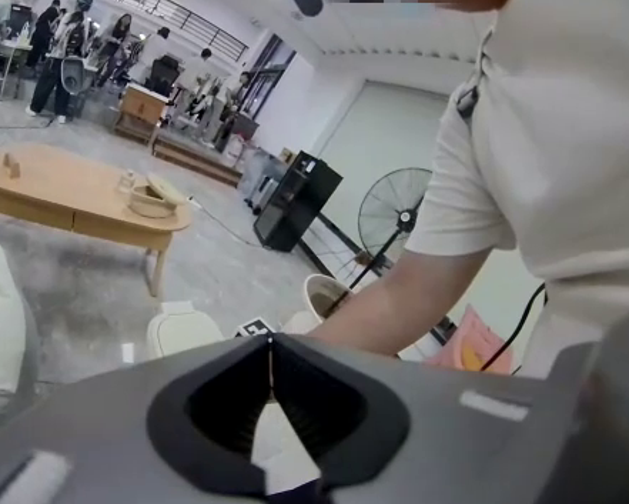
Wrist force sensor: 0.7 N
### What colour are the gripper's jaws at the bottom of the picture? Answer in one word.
Black

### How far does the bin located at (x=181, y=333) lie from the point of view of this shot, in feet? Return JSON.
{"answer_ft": 1.7}

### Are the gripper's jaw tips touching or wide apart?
Touching at the tips

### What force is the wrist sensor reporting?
The wrist sensor is reporting a force of 0.7 N.

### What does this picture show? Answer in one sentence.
A tilted view over a gripper shows a large room with a person in a pale top close by, a wooden table, a standing fan and several people in the background.

